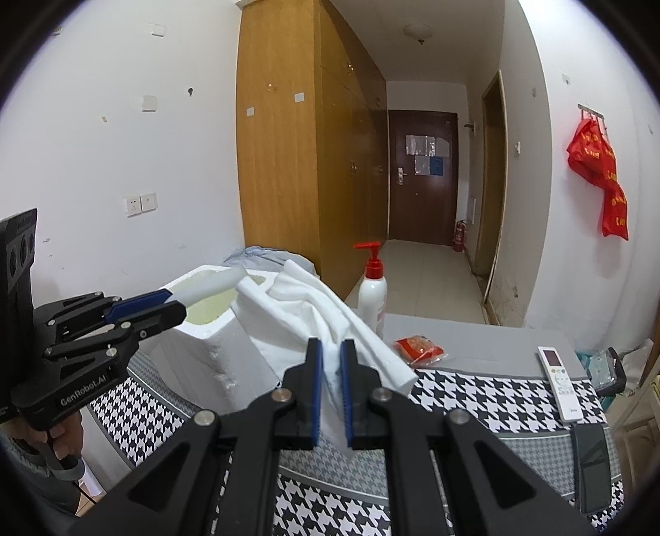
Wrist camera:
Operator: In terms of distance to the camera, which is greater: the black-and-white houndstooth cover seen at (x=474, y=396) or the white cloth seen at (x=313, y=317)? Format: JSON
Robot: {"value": "black-and-white houndstooth cover"}
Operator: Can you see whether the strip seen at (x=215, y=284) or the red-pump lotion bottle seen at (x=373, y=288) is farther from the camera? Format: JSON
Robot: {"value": "red-pump lotion bottle"}
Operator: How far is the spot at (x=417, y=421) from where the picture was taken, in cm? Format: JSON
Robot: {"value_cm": 6.2}
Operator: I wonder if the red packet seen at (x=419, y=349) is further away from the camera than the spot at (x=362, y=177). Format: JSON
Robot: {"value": false}
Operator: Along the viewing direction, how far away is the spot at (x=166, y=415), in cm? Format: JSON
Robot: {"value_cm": 27.6}
